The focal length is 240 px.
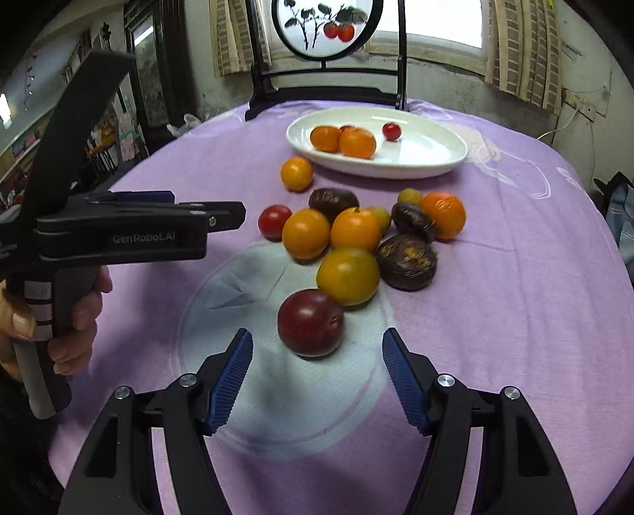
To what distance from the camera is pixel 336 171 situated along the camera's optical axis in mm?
275

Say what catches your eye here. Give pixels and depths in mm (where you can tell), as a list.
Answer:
- dark red plum (310, 322): 126 mm
- white oval plate (428, 159)

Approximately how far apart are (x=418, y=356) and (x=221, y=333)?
12.8 cm

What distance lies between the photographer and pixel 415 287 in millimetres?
158

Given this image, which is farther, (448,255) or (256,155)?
(256,155)

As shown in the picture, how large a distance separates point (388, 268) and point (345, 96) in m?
0.462

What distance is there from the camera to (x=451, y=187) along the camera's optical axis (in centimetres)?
24.5

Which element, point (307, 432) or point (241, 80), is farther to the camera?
point (241, 80)

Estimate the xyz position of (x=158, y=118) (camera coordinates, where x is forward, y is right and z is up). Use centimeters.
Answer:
(117.6, -110.9, 104.6)

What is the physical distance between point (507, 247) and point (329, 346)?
195 mm

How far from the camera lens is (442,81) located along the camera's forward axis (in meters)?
0.696

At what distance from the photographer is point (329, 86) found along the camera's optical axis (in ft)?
1.419

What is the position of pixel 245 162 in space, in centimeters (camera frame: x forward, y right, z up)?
(31.6, -10.4, 15.3)

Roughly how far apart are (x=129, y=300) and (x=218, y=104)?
1.553 m

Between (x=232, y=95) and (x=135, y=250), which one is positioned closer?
(x=135, y=250)

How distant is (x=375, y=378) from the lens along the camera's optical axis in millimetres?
131

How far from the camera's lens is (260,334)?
0.508ft

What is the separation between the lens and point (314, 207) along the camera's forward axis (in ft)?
0.645
